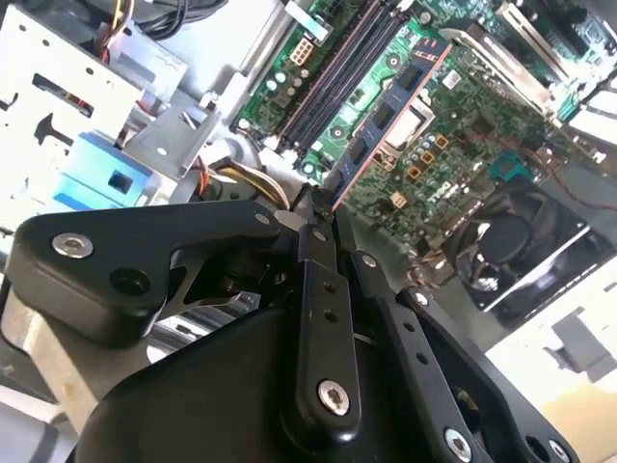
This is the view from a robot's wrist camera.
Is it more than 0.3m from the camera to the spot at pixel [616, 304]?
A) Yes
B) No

A)

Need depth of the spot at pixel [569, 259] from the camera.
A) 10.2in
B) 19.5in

A)

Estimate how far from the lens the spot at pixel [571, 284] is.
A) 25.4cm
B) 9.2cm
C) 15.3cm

A)

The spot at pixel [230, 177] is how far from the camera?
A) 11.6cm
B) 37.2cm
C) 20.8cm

B)

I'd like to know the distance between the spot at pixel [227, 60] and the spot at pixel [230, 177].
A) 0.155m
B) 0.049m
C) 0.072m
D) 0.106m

D)

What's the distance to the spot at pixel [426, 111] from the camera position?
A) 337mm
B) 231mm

A)

